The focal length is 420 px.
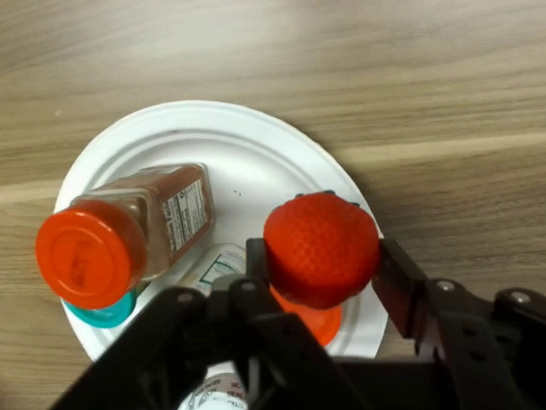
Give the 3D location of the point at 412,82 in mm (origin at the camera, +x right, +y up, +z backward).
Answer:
(72, 64, -224)

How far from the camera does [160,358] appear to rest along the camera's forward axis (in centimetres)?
9.3

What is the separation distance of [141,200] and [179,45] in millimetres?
108

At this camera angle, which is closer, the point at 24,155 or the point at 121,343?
the point at 121,343

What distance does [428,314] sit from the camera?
4.53 inches

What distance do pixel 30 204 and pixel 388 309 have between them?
10.07 inches

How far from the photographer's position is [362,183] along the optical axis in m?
0.24

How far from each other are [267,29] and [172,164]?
95 millimetres

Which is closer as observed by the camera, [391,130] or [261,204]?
[391,130]

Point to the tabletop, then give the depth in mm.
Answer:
[187, 42], 238 mm

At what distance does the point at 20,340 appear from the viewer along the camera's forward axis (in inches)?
12.81

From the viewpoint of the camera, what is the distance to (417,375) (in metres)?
0.09

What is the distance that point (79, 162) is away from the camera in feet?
0.82

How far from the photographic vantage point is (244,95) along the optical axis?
9.49 inches

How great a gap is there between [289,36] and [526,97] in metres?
0.12

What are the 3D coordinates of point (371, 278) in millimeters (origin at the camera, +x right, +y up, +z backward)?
(40, -30, -174)

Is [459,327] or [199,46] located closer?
[459,327]

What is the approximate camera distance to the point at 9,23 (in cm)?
25.5
